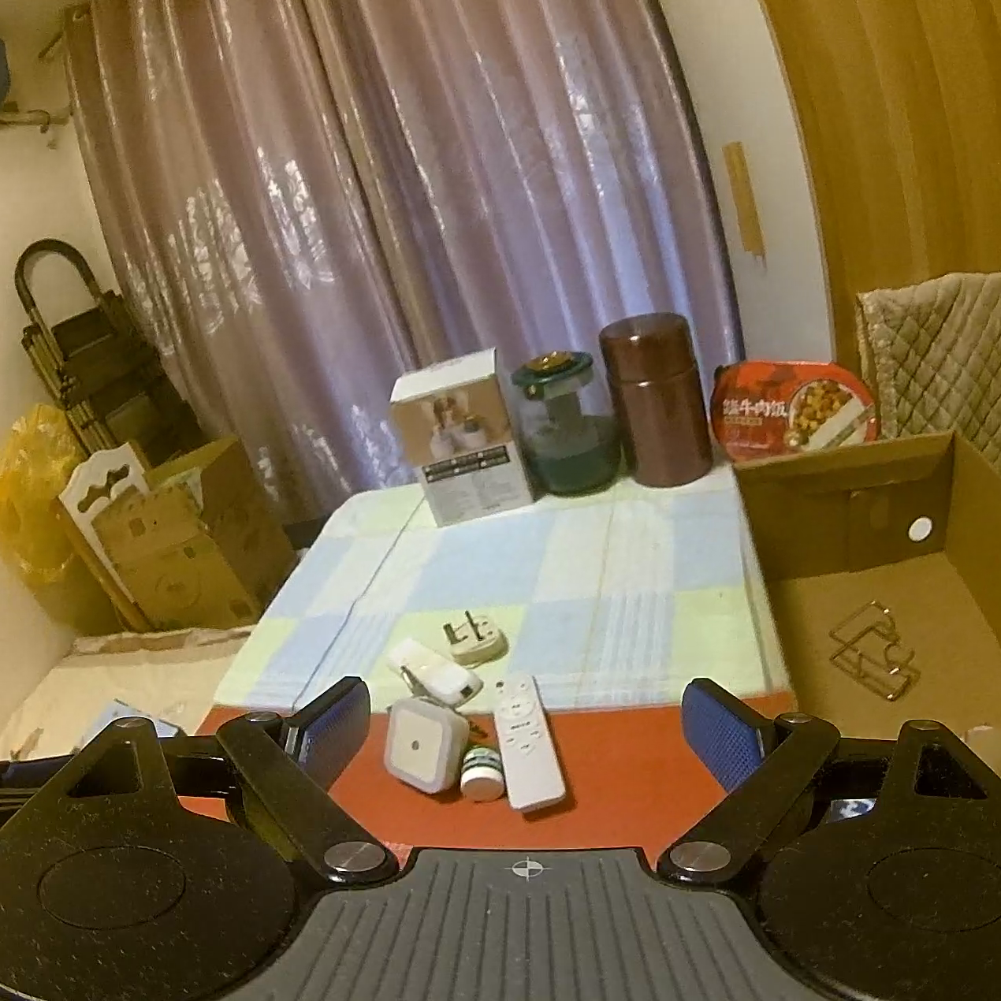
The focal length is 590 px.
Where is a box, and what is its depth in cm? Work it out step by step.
Pixel: (451, 414)
Opposite edges: (439, 363), (478, 515)
Size in pixels = sqrt((478 - 439)**2 + (515 - 363)**2) = 157 px
True size ~ 20.4 cm
Distance = focal length * true size / size in pixels = 590 * 20.4 / 157 = 76.7 cm
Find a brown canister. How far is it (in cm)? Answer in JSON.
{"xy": [648, 354], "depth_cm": 63.7}
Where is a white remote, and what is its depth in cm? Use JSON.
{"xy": [530, 763], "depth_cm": 41.8}
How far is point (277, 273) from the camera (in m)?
1.553
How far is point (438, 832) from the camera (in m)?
0.406
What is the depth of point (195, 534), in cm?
121.7
